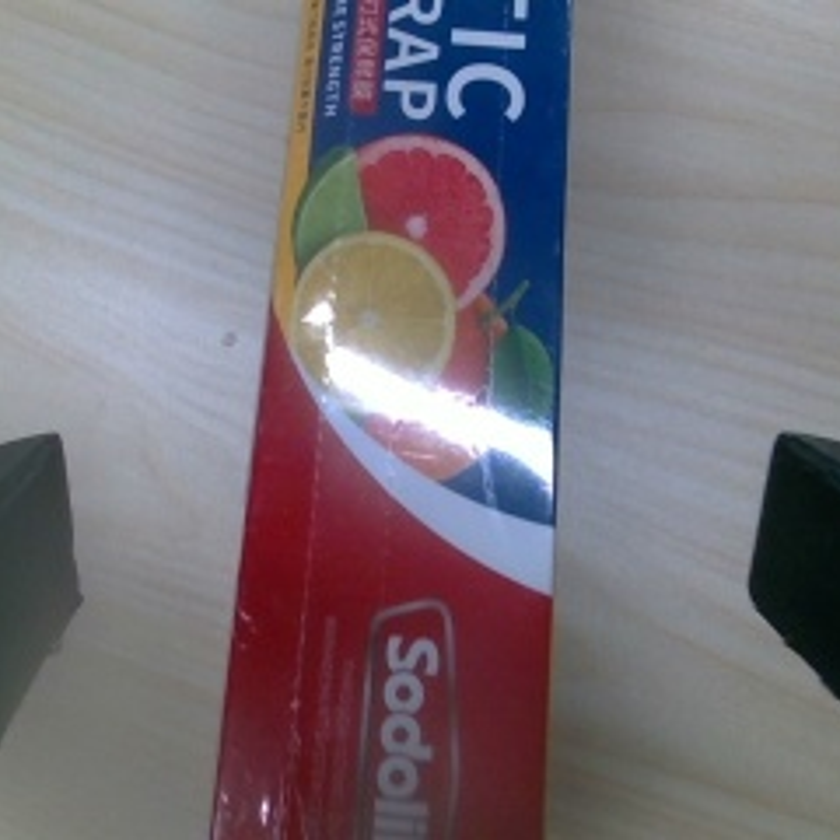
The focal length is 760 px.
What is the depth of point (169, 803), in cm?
16.8
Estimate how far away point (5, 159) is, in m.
0.201
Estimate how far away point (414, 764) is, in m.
0.116
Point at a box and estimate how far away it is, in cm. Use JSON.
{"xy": [386, 694], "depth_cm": 11.8}
